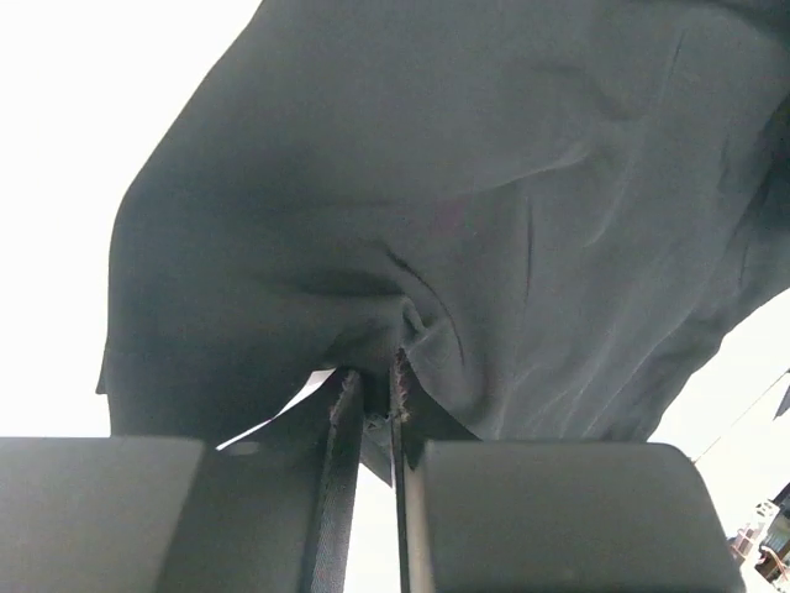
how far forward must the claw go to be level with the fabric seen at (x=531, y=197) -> 4.8 cm
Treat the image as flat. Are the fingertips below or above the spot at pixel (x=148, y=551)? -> above
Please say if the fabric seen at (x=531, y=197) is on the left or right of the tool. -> right
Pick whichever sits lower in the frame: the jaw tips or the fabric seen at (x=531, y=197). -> the jaw tips
